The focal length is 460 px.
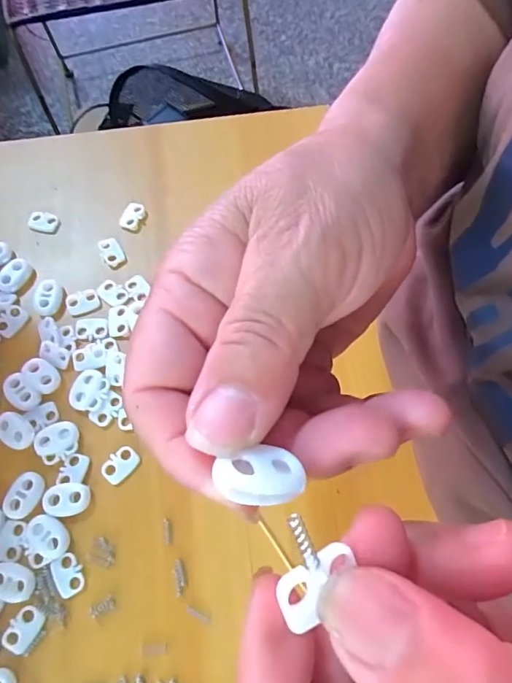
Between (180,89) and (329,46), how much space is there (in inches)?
26.72

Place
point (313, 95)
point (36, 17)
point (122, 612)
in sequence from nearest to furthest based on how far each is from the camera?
1. point (122, 612)
2. point (36, 17)
3. point (313, 95)

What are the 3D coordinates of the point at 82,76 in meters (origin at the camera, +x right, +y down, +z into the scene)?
(-0.427, -0.651, 1.132)

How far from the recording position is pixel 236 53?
1117 mm

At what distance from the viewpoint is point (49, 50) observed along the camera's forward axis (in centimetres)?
111.0

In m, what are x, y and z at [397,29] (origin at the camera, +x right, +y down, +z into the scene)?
(0.066, -0.146, 0.215)

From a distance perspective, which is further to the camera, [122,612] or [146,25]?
[146,25]

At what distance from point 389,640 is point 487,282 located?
13.3 cm

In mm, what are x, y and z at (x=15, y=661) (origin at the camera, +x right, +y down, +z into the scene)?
(-106, 141, 202)

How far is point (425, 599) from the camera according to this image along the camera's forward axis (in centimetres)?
8.8

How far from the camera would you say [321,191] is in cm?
12.1

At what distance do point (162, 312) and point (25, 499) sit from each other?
159 millimetres

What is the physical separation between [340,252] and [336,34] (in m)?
1.279

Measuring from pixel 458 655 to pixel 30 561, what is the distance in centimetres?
20.3

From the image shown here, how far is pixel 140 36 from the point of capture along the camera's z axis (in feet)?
3.792

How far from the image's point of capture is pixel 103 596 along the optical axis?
21.1cm

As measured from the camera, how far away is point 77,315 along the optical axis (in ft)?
0.873

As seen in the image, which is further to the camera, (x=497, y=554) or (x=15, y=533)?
(x=15, y=533)

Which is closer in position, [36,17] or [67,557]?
[67,557]

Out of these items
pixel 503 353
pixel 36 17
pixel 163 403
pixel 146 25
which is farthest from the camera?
pixel 146 25

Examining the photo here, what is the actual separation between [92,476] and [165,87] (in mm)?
588

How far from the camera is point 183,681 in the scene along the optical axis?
199mm

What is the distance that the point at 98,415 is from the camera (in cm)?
24.1
